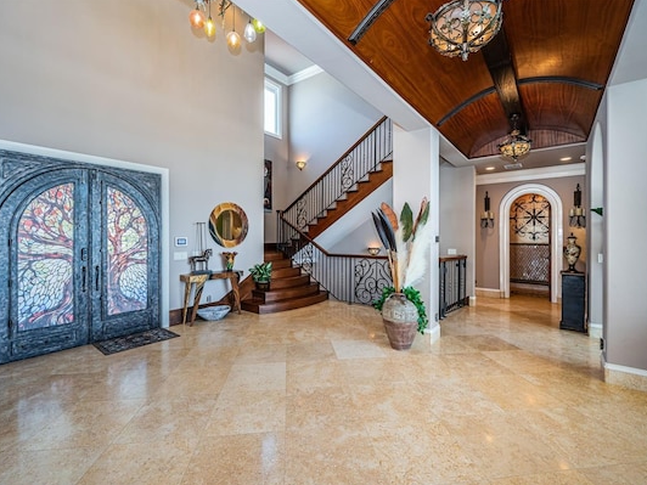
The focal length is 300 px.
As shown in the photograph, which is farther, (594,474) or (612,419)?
(612,419)

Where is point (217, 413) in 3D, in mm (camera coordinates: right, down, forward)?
(-833, 1343, 2345)

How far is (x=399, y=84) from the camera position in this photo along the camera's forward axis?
3071mm

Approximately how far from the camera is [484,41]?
2103mm

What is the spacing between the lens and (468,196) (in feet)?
21.1

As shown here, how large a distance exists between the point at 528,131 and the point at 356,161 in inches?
146

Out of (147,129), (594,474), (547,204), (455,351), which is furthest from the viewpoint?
(547,204)

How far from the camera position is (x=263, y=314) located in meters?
5.43

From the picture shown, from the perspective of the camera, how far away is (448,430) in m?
2.13

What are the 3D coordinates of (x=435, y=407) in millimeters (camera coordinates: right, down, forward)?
(915, 1344, 2426)

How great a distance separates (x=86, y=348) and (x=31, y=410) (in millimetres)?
1458

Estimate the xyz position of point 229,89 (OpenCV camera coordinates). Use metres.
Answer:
(-1.75, -2.85, 5.56)

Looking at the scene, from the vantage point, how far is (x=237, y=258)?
571 cm

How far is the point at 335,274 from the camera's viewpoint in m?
7.53

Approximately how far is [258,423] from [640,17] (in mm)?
3907

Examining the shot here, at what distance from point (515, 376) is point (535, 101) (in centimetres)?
358

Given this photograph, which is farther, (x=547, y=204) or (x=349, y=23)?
(x=547, y=204)

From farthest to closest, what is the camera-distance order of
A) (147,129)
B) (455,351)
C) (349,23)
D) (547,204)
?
(547,204)
(147,129)
(455,351)
(349,23)

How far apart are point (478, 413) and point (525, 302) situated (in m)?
5.35

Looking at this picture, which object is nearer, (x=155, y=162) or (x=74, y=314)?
(x=74, y=314)

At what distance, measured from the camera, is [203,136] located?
17.0 feet

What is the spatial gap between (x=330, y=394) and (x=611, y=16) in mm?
3752

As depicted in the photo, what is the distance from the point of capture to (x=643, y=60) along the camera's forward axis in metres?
2.45
